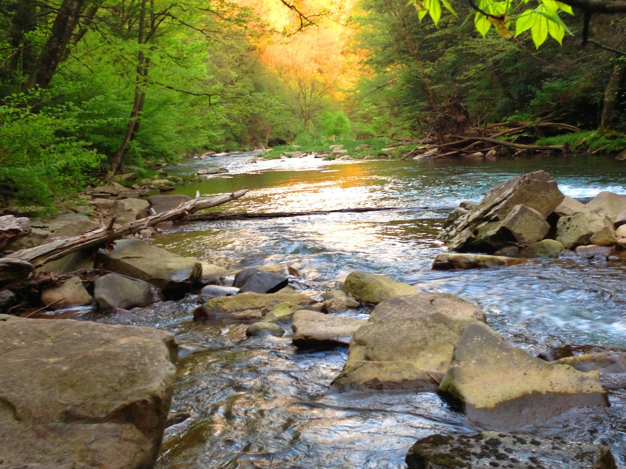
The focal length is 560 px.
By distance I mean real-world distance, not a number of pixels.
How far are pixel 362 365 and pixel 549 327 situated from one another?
194cm

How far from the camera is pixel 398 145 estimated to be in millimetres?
29079

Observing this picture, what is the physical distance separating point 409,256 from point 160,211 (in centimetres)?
651

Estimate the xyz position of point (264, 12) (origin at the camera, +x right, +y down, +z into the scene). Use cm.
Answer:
(-217, -1001, 2507)

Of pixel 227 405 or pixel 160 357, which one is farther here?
pixel 227 405

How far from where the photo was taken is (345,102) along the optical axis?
66.9m

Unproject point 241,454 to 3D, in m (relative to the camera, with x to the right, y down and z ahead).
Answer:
(-0.38, 1.17, 3.00)

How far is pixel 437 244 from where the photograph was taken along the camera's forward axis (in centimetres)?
863

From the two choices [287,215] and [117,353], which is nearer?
[117,353]

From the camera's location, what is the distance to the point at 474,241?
26.4 feet

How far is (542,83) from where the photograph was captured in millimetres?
25004

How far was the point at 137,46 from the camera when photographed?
14.9 m

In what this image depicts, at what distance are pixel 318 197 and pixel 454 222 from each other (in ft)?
19.0

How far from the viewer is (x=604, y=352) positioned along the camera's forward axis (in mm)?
3867

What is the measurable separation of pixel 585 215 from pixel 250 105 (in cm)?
1187

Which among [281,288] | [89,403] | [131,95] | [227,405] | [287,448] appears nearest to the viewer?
[89,403]

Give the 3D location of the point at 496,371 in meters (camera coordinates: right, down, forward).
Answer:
(1.15, 0.86, 3.44)

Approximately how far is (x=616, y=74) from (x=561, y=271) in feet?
54.9

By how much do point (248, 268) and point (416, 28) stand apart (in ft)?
90.9

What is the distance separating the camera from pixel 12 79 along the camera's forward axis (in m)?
11.2

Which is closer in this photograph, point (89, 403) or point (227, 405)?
point (89, 403)

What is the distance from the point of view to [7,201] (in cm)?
884

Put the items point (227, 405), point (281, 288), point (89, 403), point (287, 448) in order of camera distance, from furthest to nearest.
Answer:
1. point (281, 288)
2. point (227, 405)
3. point (287, 448)
4. point (89, 403)
